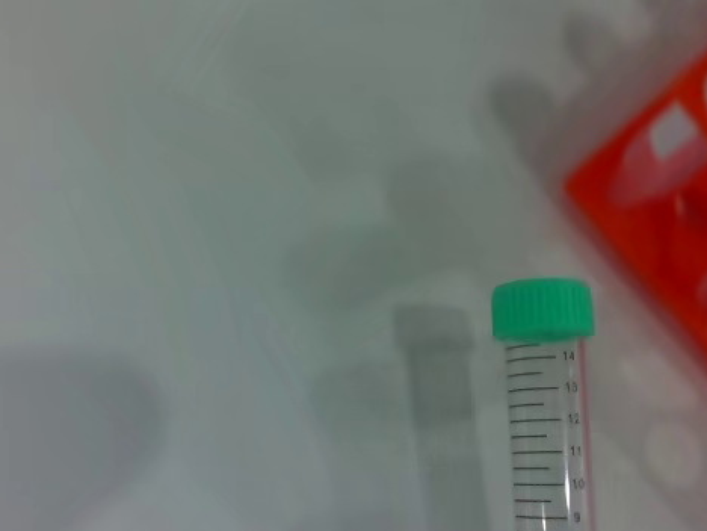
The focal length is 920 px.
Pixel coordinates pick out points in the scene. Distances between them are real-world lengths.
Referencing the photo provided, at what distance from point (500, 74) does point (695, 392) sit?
0.100 metres

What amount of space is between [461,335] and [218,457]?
6.7 centimetres

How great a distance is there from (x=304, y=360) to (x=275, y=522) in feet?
0.119

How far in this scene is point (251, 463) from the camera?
0.197 metres

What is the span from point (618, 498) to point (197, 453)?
103mm

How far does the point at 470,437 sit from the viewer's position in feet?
0.711

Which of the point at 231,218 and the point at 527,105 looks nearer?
the point at 231,218

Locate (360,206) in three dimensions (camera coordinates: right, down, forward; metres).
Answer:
(0.002, -0.015, 0.229)

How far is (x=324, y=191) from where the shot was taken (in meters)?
0.227

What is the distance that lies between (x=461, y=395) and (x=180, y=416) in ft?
0.220

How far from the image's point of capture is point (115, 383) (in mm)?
194

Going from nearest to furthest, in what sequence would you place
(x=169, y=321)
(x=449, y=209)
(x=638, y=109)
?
(x=169, y=321)
(x=449, y=209)
(x=638, y=109)

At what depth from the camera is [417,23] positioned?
255 mm

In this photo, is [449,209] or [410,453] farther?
[449,209]

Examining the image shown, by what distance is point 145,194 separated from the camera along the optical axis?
0.211 m

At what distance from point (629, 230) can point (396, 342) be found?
72mm

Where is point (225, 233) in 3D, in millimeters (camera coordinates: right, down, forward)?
(-30, -7, 214)

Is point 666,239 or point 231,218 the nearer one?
point 231,218

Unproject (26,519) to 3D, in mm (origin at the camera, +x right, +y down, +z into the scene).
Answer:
(-63, 49, 179)

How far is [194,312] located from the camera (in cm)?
20.5

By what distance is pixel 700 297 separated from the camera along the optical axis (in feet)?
0.793

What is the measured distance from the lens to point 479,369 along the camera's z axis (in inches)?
8.81

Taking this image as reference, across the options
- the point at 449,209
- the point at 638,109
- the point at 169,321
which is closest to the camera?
the point at 169,321
